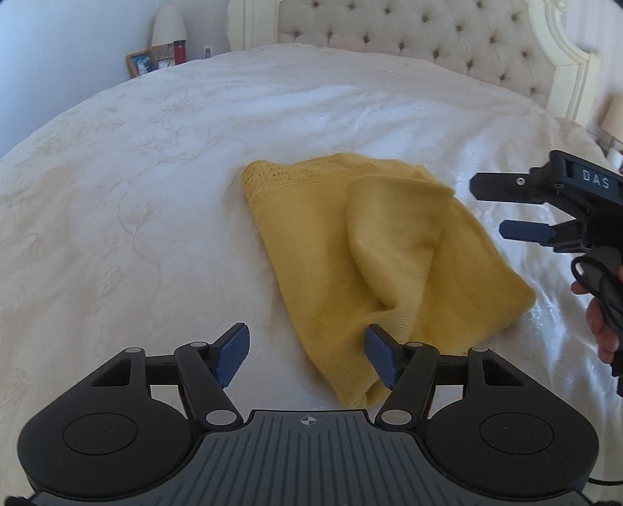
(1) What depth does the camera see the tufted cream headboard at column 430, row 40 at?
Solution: 97.4 centimeters
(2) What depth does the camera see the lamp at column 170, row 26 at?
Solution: 110.8 centimeters
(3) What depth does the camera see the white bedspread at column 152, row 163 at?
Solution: 34.1 centimeters
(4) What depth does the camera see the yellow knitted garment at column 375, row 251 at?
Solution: 19.8 centimeters
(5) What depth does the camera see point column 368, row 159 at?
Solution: 37.3 centimeters
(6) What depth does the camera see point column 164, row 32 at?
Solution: 111.2 centimeters
